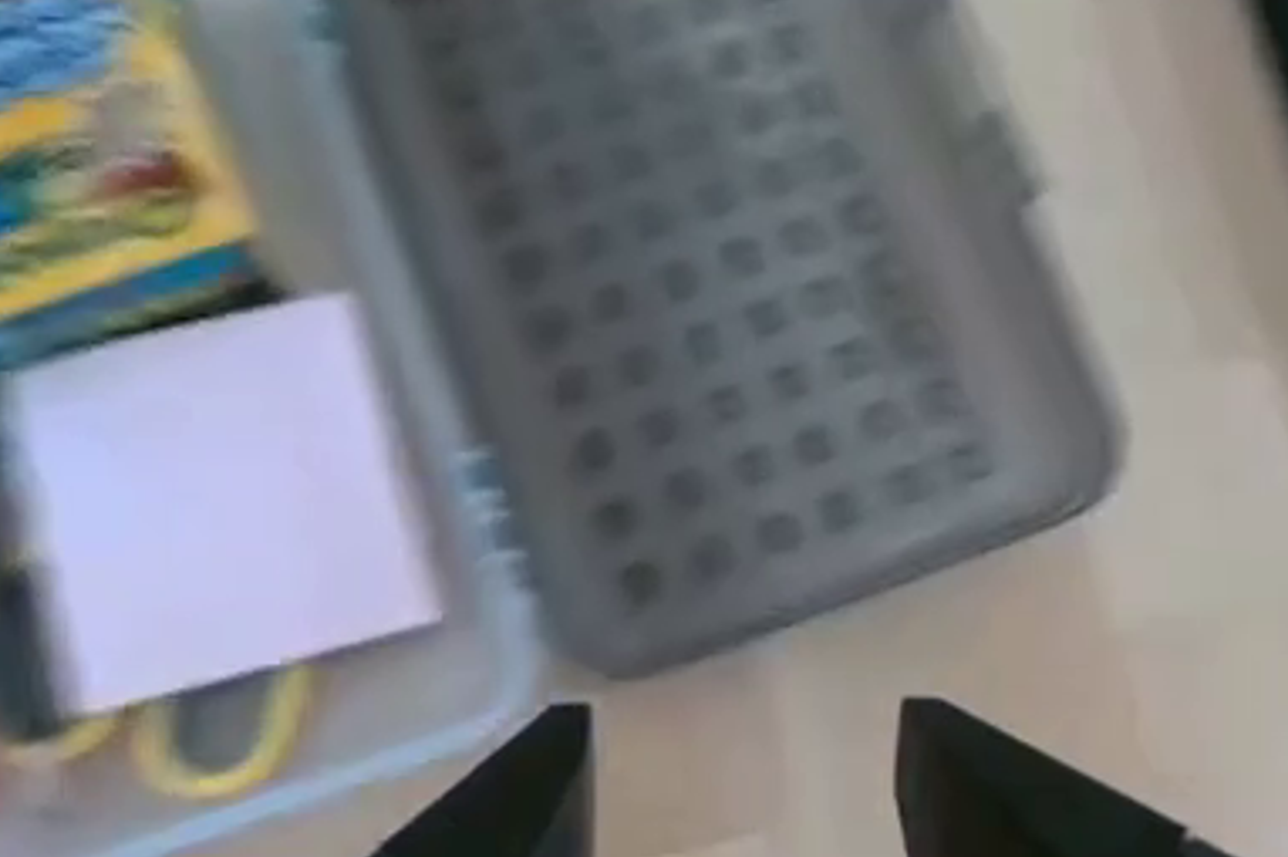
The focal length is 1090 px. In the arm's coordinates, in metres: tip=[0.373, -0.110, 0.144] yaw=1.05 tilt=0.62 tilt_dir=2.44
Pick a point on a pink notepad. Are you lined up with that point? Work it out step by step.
Pink notepad: at (224, 507)
Spot straight below the gripper: (610, 807)
Gap right in the picture ≈ -0.088 m
Gap up in the picture ≈ 0.063 m
Picture right, in the arm's axes = (cos(yaw), sin(yaw)) = (cos(1.05), sin(1.05)) = (0.498, 0.867)
Picture up, in the arm's axes = (-sin(yaw), cos(yaw)) = (-0.867, 0.498)
Move = gap right × picture right + gap up × picture up = -0.088 × (0.498, 0.867) + 0.063 × (-0.867, 0.498) = (-0.098, -0.045) m
Target = tip + move = (0.373, -0.110) + (-0.098, -0.045) = (0.275, -0.155) m
Length of the move = √((-0.098)² + (-0.045)²) = 0.108 m
Lined up (within 0.02 m)? 0.108 ≥ 0.02, so no
